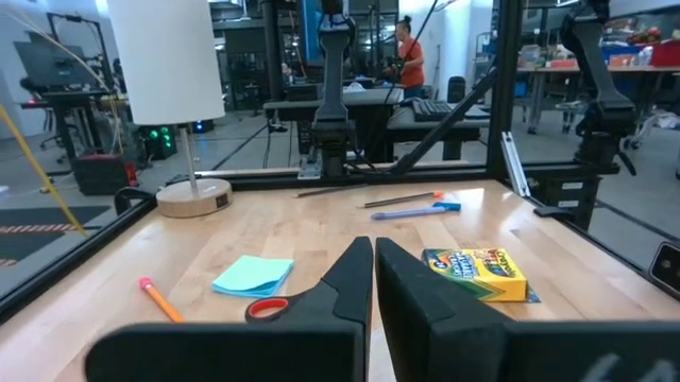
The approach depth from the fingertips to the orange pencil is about 25.9cm.
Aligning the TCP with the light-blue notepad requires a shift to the left.
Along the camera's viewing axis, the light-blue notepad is 41.7cm out.
